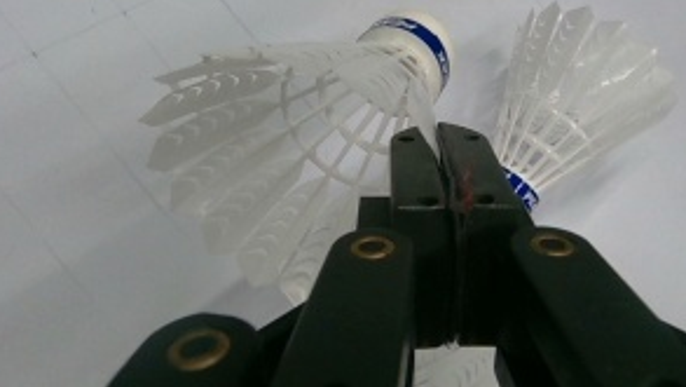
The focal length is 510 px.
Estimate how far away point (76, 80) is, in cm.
15.9
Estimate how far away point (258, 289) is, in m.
0.16
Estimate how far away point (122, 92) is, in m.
0.16
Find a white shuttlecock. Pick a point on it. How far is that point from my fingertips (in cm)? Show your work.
Where the fingertips would meet: pixel (430, 177), depth ≈ 10.8 cm
White shuttlecock: pixel (588, 92), depth ≈ 16.7 cm
Ahead = object depth - fingertip depth = 16.7 - 10.8 = 5.9 cm
Right of the fingertips ≈ 5.5 cm
Down from the fingertips ≈ -3.1 cm
Straight-line distance = √(ahead² + right² + down²) = √(5.9² + 5.5² + (-3.1)²) = 8.6 cm
